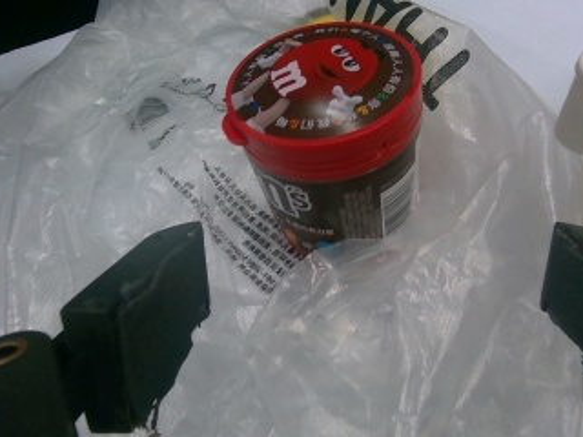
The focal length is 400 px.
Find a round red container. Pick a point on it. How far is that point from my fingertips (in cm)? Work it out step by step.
Where the fingertips would meet: pixel (371, 241), depth ≈ 11.2 cm
Round red container: pixel (323, 119), depth ≈ 11.3 cm
Ahead = object depth − fingertip depth = 11.3 − 11.2 = 0.1 cm
Right of the fingertips ≈ -1.4 cm
Down from the fingertips ≈ -3.5 cm
Total distance = √(ahead² + right² + down²) = √(0.1² + (-1.4)² + (-3.5)²) = 3.8 cm
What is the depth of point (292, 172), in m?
0.120
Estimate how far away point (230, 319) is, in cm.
15.5
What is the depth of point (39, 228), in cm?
14.1
